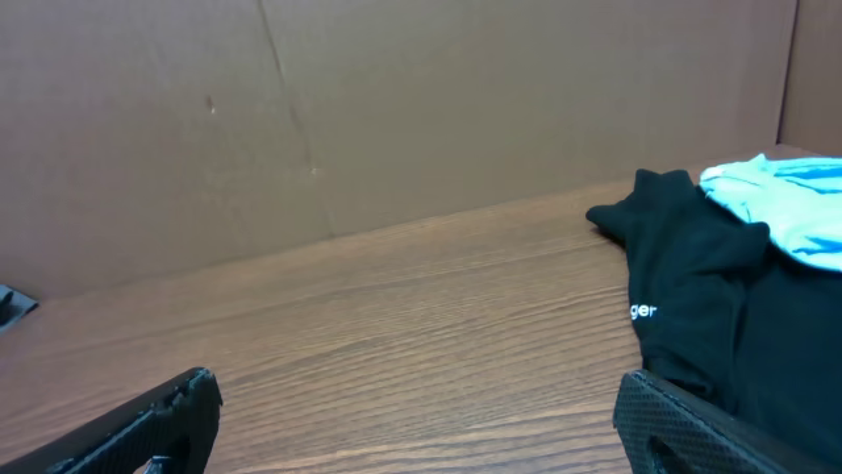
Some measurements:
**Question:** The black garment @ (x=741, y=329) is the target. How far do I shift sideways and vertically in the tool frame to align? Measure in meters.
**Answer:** Go 0.236 m right and 0.120 m down.

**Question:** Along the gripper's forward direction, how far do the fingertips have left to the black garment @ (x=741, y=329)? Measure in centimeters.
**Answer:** Approximately 18.2 cm.

